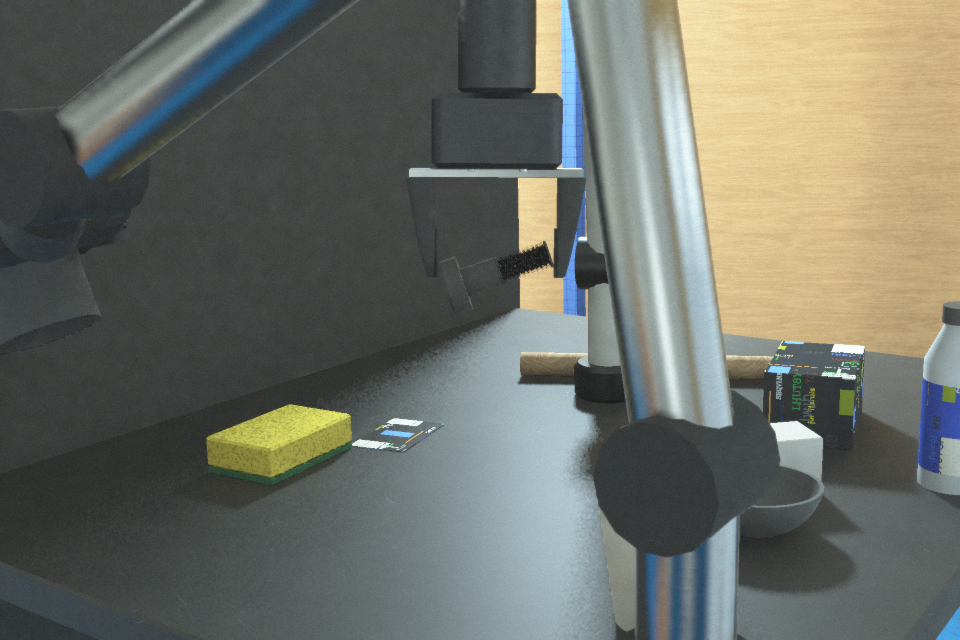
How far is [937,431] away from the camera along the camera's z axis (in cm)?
92.6

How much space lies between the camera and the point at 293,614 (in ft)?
2.476

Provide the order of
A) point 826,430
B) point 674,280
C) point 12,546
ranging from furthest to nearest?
1. point 826,430
2. point 12,546
3. point 674,280

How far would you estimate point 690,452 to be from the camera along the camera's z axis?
1.816ft

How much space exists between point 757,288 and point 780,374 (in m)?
2.619

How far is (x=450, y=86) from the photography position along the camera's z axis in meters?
1.475

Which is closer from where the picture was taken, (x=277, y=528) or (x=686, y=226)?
(x=686, y=226)

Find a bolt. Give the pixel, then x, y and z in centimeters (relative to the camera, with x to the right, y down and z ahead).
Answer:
(488, 274), at (0.6, -3.0, 80.7)

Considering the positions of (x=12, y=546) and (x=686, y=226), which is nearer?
(x=686, y=226)

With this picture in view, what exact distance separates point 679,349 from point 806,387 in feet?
1.670

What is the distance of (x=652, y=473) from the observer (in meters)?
0.568

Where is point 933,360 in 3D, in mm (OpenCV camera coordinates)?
(347, 31, 922)

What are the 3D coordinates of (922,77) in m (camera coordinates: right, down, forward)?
(1.250, -0.685, 3.409)

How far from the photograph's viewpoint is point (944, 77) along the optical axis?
3402 millimetres

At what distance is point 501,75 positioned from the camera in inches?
30.37

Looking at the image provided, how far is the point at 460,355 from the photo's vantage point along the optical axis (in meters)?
1.392

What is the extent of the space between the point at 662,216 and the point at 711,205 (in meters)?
3.075

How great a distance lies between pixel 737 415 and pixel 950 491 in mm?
419

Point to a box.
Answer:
[817,389]
